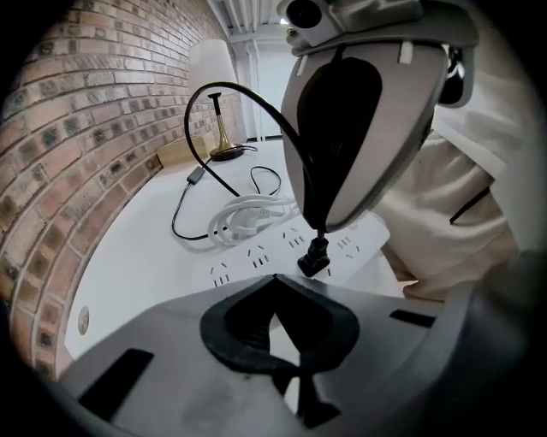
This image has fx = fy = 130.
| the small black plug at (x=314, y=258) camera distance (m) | 0.095 |
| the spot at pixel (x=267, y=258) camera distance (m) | 0.121 |
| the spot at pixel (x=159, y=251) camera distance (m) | 0.164 |
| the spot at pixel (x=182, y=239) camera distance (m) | 0.180 |
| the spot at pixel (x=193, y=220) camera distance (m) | 0.208 |
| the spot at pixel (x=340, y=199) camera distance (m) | 0.063 |
